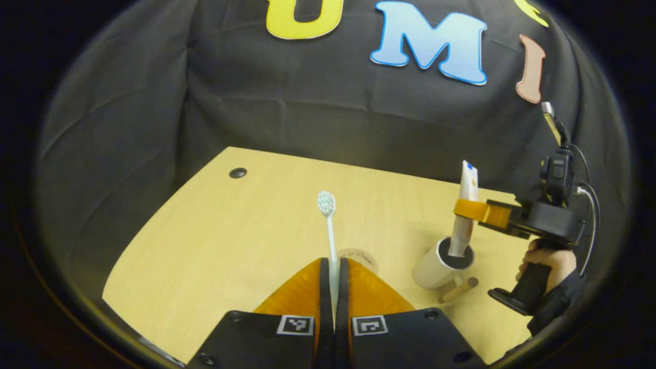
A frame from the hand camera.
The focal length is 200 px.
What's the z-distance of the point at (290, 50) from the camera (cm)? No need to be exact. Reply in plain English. The camera is 55 cm from the point at (290, 50).
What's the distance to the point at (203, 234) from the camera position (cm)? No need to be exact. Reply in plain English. 38 cm.
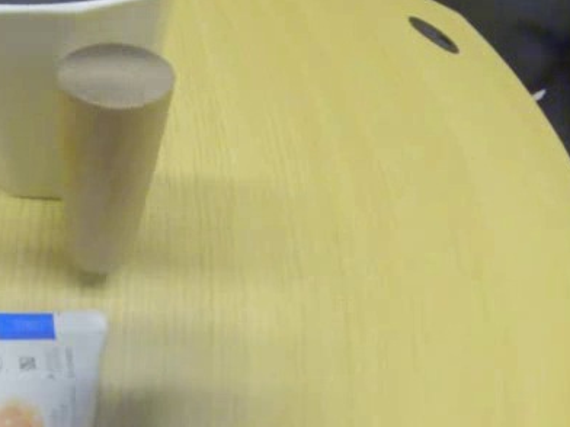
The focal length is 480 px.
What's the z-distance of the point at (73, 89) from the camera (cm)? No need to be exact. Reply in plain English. The camera is 7 cm from the point at (73, 89).
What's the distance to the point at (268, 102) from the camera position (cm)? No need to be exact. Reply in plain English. 24 cm.
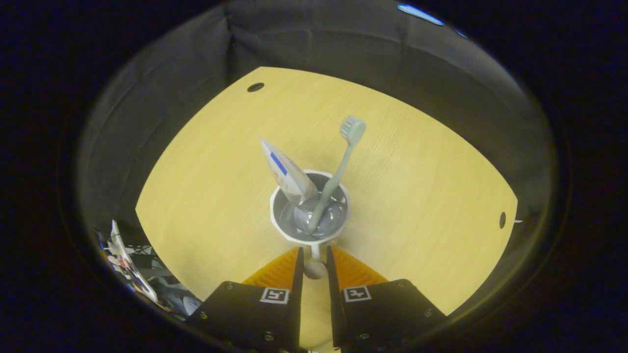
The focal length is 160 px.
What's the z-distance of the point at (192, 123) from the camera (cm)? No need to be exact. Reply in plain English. The camera is 40 cm from the point at (192, 123).
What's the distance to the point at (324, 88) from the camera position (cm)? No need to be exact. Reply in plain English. 39 cm.
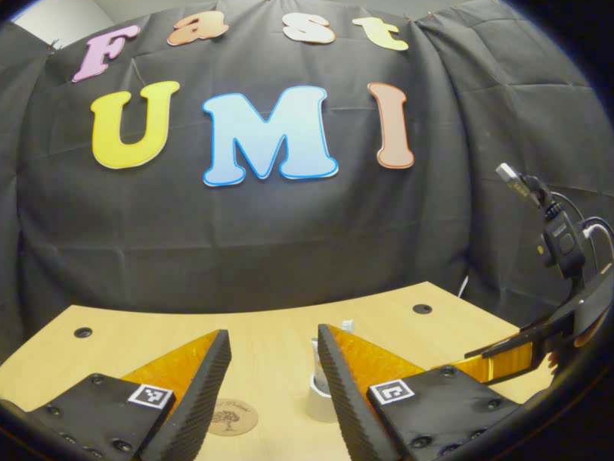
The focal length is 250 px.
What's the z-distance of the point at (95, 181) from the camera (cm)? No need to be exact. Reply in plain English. The camera is 54 cm from the point at (95, 181).
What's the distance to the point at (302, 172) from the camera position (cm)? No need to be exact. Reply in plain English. 69 cm.
